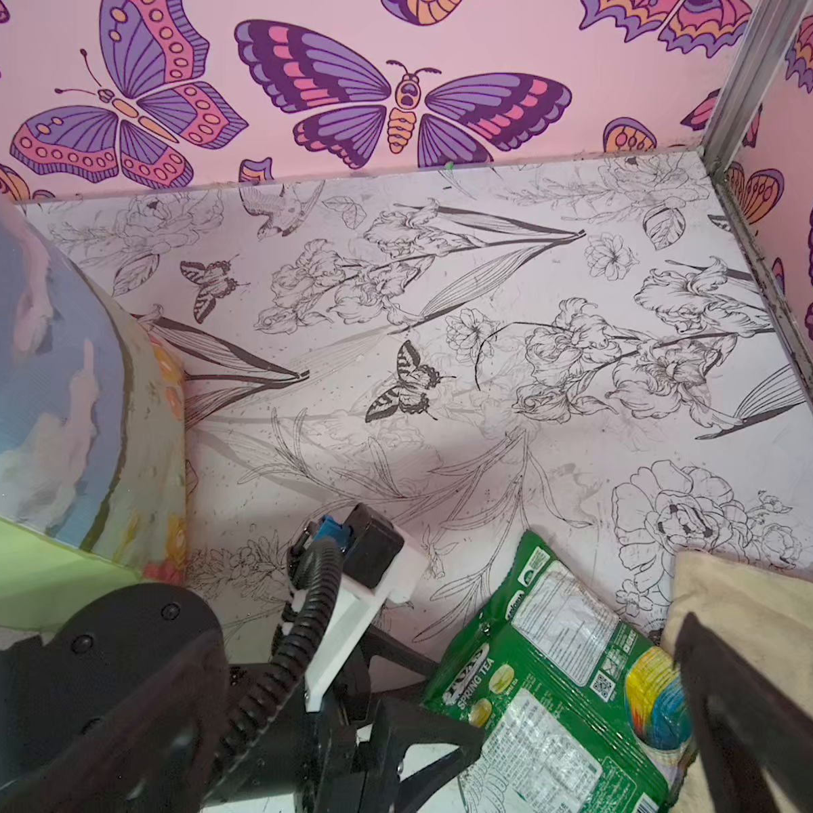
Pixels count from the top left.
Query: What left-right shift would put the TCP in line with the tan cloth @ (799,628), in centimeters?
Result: Close to 24 centimeters right.
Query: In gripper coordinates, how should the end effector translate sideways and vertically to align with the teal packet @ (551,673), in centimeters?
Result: Move the gripper 6 centimeters right and 19 centimeters down.
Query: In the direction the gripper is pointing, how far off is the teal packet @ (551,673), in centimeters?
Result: Something like 13 centimeters.
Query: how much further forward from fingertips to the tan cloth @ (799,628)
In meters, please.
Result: It's 0.15 meters.
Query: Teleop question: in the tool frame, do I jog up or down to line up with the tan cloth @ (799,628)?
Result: In the tool frame, pointing straight at the tan cloth @ (799,628) requires the gripper to move down.
